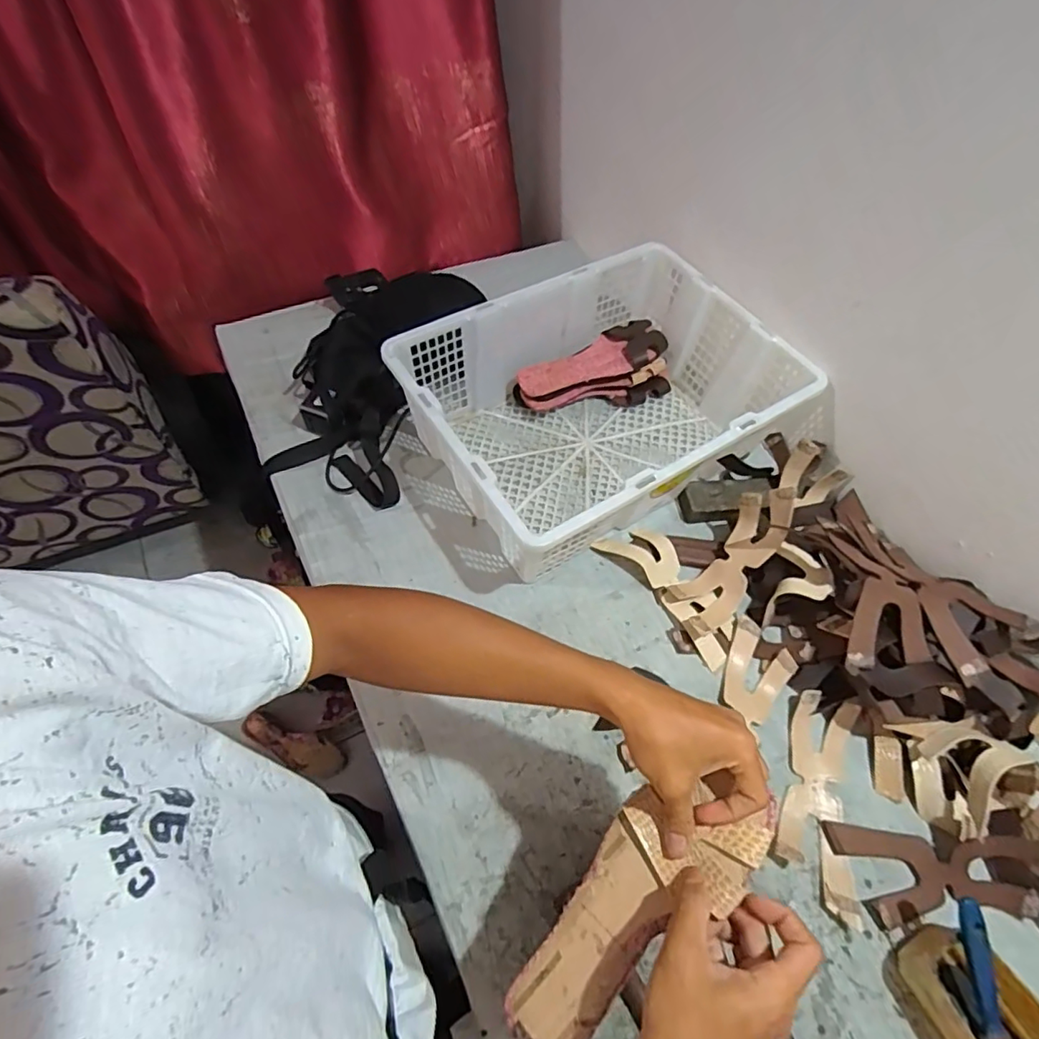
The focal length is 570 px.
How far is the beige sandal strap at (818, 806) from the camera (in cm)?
61.7
